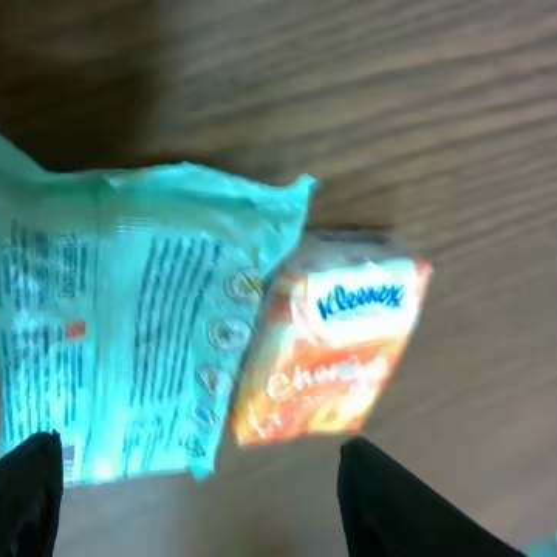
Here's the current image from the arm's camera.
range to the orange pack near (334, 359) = 158 millimetres
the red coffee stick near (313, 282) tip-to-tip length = no red coffee stick in view
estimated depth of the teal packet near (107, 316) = 124 millimetres
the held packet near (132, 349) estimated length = can't see any held packet
